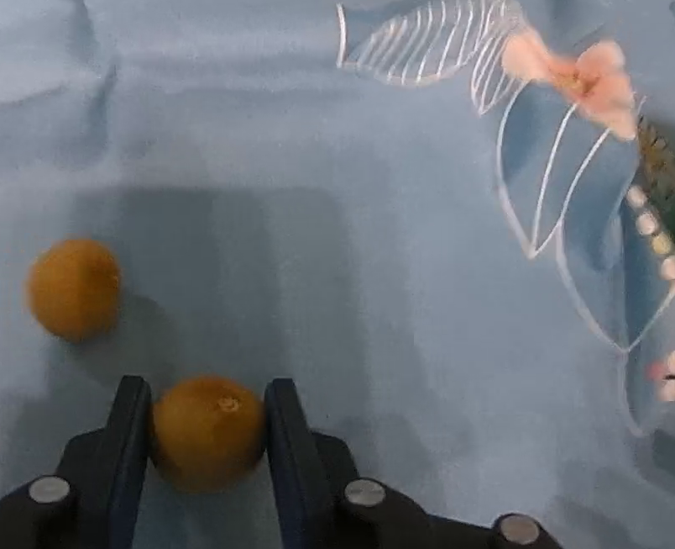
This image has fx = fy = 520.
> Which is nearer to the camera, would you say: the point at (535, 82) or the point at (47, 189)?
The point at (47, 189).
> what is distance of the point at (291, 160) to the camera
Around 0.156 m.
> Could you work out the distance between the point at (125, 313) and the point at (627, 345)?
Around 0.160 m.
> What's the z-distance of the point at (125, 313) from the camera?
Around 0.123 m.
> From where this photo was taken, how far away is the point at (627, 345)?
Around 0.157 m.
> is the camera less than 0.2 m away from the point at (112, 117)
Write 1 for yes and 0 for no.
1
